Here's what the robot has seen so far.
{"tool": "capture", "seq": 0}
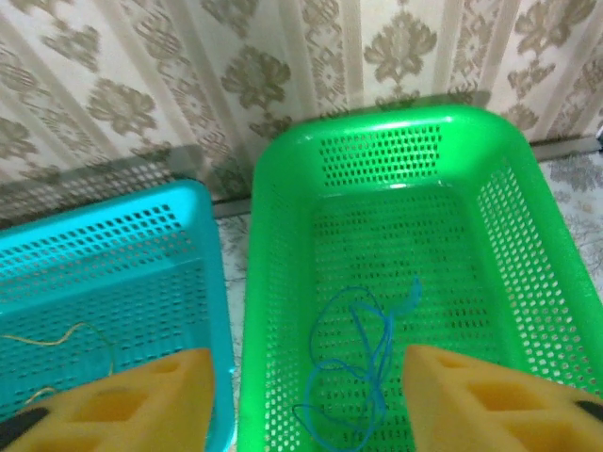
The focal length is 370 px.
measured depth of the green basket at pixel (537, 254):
31.1 centimetres.
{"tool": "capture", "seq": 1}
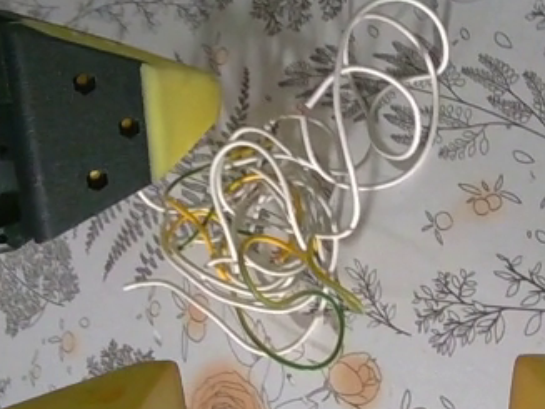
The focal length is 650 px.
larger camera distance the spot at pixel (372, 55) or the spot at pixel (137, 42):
The spot at pixel (137, 42).
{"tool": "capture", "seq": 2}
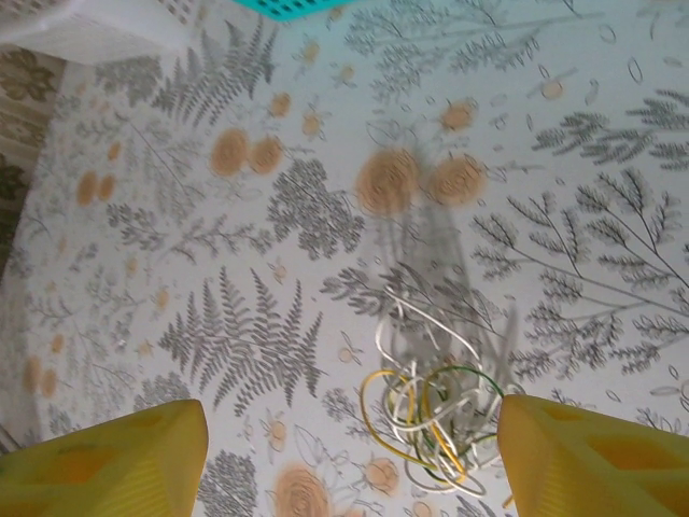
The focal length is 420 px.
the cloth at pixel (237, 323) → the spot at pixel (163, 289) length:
9.3 centimetres.
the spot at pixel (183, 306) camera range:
32.7 centimetres.
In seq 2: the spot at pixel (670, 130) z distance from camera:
18.0 centimetres.
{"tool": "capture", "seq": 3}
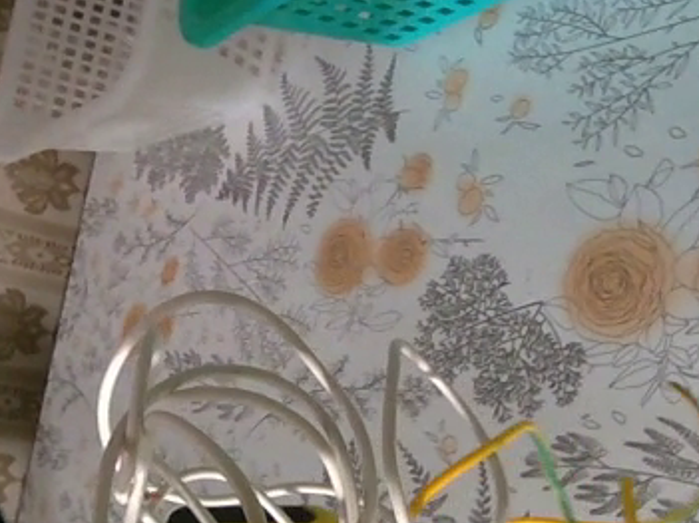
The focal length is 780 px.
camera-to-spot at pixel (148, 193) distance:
57.3 centimetres.
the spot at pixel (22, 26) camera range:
57.7 centimetres.
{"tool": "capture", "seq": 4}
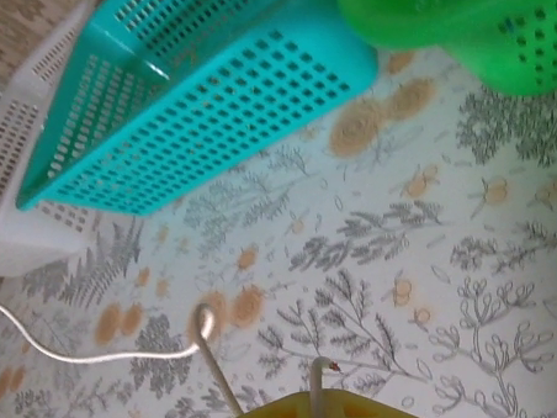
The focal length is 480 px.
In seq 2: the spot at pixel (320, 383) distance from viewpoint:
24.9 centimetres.
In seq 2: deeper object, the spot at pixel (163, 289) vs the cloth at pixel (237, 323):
The spot at pixel (163, 289).
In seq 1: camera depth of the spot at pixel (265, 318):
23.5 centimetres.
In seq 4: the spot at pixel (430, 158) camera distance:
27.2 centimetres.
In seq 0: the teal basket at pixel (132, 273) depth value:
44.5 centimetres.
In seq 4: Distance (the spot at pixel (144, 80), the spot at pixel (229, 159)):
23.5 centimetres.
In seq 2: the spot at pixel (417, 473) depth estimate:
21.1 centimetres.
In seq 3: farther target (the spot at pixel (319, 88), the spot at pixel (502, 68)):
The spot at pixel (319, 88).
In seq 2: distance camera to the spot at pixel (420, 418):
21.1 centimetres.
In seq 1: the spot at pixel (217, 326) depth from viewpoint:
24.9 centimetres.
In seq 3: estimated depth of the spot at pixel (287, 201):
43.8 centimetres.
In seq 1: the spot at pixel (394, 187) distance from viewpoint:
20.8 centimetres.
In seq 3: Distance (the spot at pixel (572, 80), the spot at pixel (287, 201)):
17.6 centimetres.
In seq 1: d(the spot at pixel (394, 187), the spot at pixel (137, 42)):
15.4 centimetres.
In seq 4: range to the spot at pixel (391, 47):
19.4 centimetres.
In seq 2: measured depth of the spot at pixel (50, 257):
45.9 centimetres.
